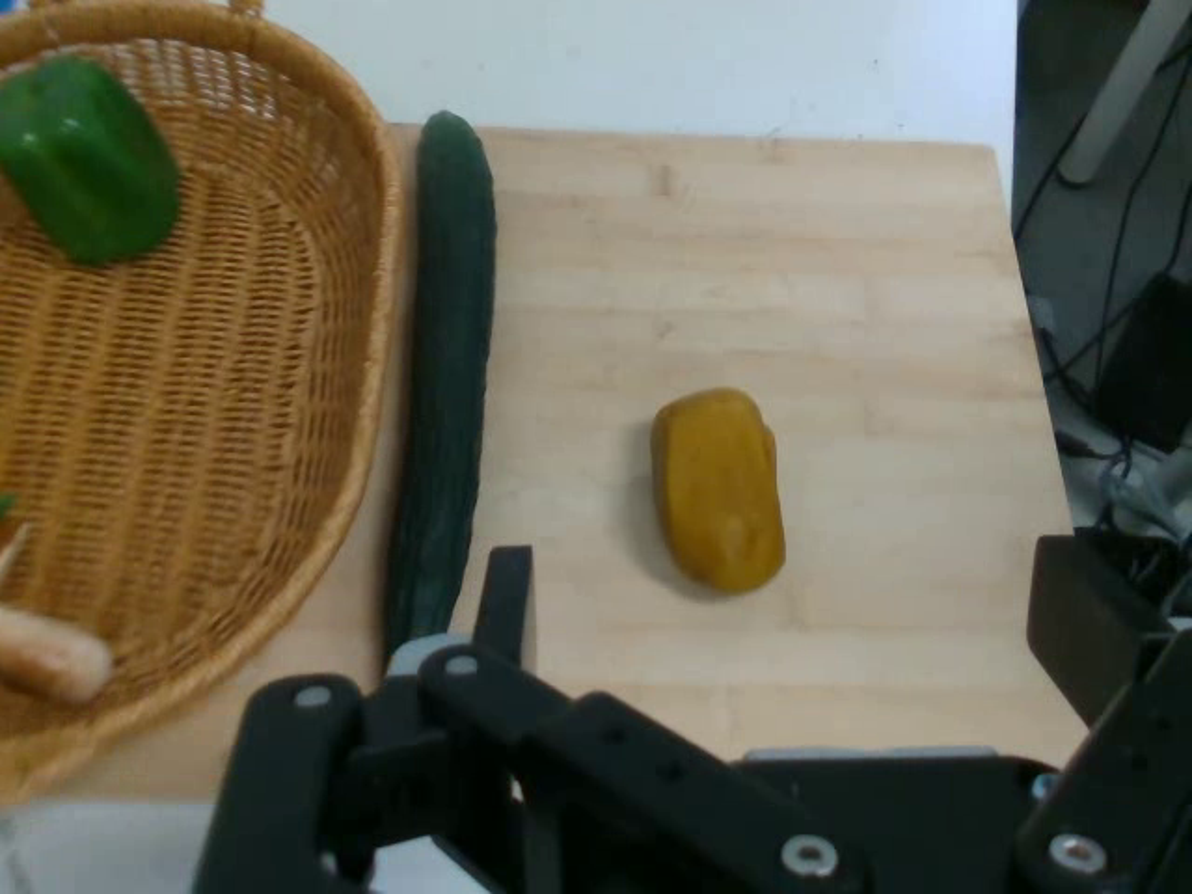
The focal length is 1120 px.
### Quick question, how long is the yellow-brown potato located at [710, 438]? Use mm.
roughly 89 mm

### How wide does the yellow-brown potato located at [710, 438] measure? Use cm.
roughly 5.1 cm

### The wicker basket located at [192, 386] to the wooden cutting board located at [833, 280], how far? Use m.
roughly 0.326 m

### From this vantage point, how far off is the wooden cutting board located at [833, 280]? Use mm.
roughly 595 mm

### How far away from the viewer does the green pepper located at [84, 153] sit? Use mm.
roughly 504 mm

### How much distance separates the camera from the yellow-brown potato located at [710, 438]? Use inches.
roughly 19.2 in

